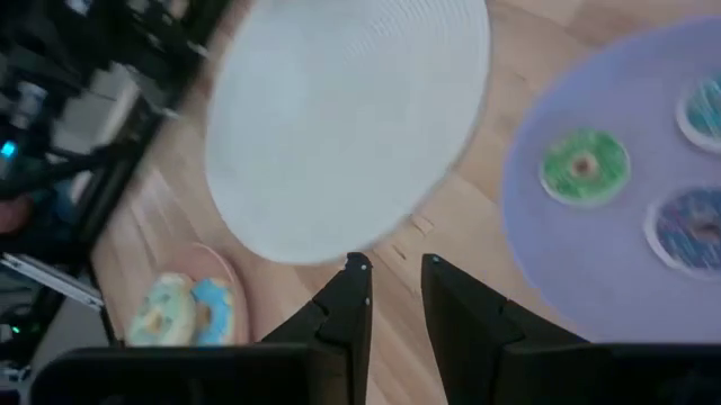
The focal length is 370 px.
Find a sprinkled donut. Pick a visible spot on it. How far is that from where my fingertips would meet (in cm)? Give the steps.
Where the fingertips would meet: pixel (394, 268), depth ≈ 10.9 cm
Sprinkled donut: pixel (682, 226), depth ≈ 19.8 cm
Forward = object depth − fingertip depth = 19.8 − 10.9 = 8.9 cm
Right of the fingertips ≈ 16.6 cm
Down from the fingertips ≈ -0.7 cm
Total distance = √(forward² + right² + down²) = √(8.9² + 16.6² + (-0.7)²) = 18.8 cm
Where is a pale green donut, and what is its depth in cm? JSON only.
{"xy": [163, 321], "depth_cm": 36.6}
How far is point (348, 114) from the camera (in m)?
0.364
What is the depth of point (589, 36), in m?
0.256
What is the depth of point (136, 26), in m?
0.476
